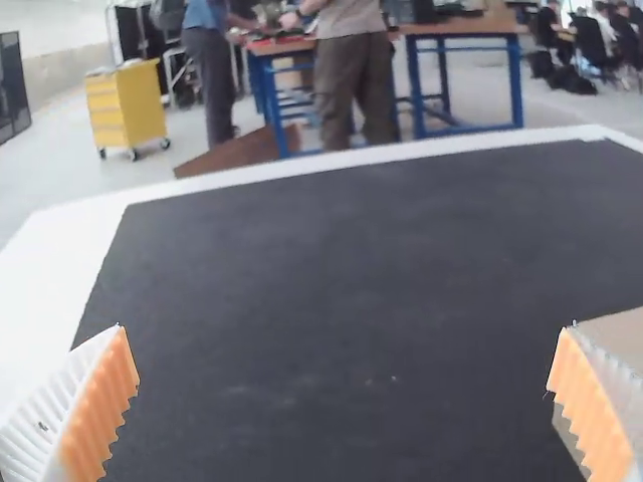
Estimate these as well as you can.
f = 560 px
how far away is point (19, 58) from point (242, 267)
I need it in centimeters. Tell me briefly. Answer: A straight line from point (242, 267) to point (19, 58) would be 771.4 centimeters long.
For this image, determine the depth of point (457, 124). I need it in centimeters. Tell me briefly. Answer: Measured from the camera, point (457, 124) is 370.3 centimeters away.
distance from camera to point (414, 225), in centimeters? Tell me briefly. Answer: The estimated depth of point (414, 225) from the camera is 73.0 centimeters.
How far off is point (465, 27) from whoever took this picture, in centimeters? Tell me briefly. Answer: From the viewpoint of this photo, point (465, 27) is 305.9 centimeters away.
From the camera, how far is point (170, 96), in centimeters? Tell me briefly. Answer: Relative to the camera, point (170, 96) sits at a depth of 782.1 centimeters.
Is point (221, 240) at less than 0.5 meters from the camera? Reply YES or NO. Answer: NO
